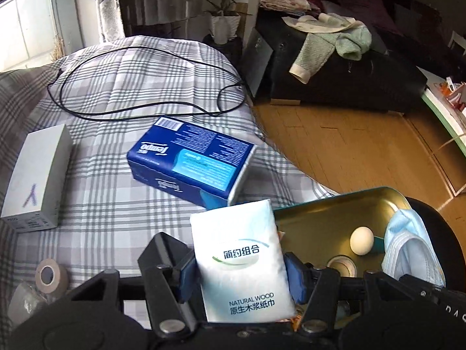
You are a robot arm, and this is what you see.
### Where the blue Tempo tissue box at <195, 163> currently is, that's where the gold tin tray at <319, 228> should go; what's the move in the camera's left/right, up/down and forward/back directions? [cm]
16.5 centimeters to the left, 8.6 centimeters up and 2.9 centimeters back

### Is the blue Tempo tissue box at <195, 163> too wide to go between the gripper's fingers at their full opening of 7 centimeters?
Yep

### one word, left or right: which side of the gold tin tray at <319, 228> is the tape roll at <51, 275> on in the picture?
Left

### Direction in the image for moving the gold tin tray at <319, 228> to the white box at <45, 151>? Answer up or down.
Up

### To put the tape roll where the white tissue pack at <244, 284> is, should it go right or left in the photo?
Right

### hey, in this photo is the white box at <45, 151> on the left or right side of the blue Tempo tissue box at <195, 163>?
Left

